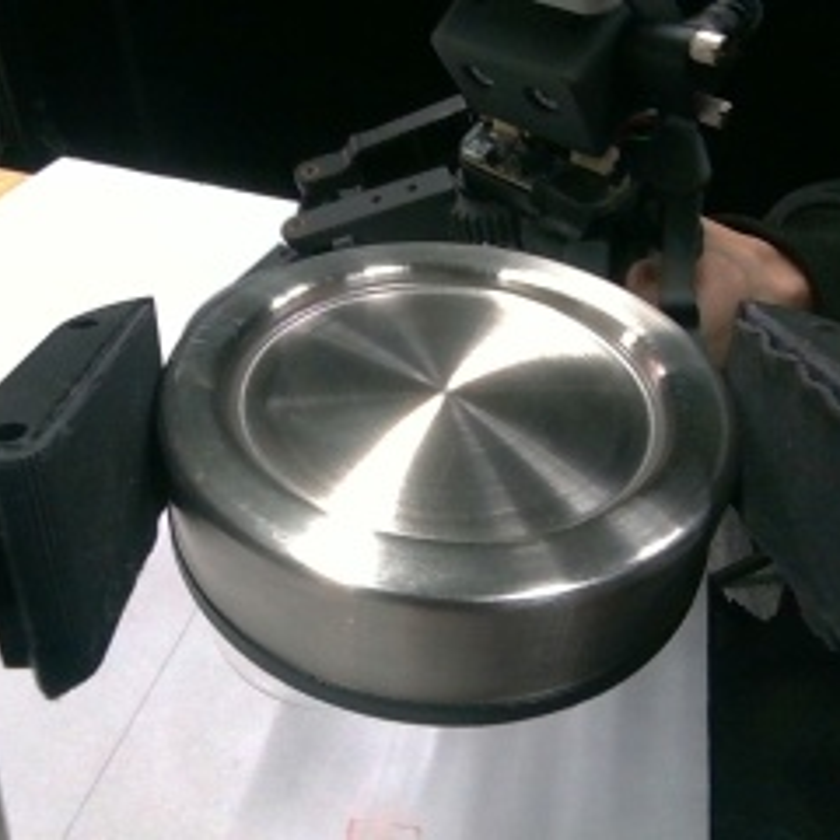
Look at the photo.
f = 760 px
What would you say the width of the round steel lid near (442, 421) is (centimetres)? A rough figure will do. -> 7 cm.
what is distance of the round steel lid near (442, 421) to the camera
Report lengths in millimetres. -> 102 mm.
